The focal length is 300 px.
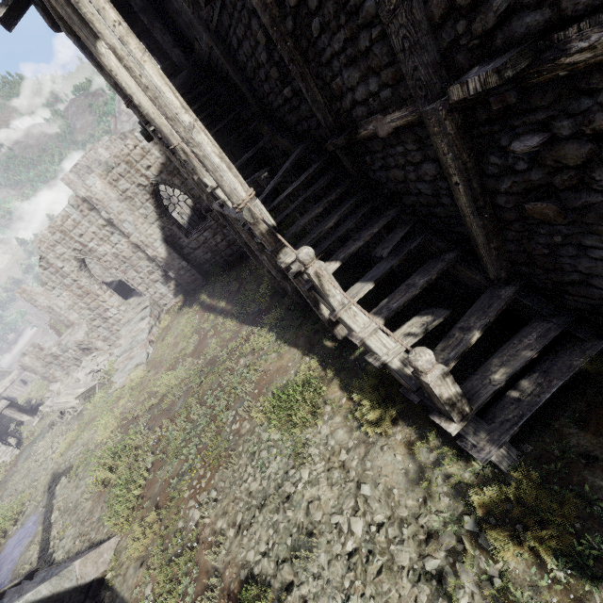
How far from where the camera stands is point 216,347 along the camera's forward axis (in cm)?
1266

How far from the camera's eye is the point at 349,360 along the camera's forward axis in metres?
6.76

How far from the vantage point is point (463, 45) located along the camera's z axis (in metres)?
2.77

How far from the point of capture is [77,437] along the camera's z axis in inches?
551

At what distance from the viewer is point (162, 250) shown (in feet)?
54.3

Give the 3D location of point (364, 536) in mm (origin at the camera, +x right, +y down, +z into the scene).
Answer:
(867, 3253, 4172)

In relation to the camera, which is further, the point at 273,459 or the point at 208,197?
the point at 208,197

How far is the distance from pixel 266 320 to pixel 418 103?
26.3ft

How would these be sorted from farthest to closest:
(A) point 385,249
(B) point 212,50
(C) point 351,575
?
1. (B) point 212,50
2. (A) point 385,249
3. (C) point 351,575

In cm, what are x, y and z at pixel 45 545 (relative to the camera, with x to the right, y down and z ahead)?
(-776, 741, 914)

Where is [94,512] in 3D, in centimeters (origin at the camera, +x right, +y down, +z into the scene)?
(-603, 614, 879)

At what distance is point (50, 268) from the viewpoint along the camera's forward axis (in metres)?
17.4

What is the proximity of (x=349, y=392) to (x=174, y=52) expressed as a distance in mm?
9665

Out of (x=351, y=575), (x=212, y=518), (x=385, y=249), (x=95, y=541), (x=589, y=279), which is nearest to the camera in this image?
(x=589, y=279)

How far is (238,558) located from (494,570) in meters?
3.92

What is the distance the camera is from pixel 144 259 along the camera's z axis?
679 inches

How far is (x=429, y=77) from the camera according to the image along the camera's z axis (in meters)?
3.12

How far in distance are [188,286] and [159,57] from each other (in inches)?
434

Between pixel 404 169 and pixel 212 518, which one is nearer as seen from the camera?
pixel 404 169

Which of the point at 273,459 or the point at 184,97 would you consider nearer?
the point at 273,459

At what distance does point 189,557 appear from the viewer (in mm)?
5633

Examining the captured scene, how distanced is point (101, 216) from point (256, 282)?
931cm

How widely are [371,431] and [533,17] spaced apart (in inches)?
206
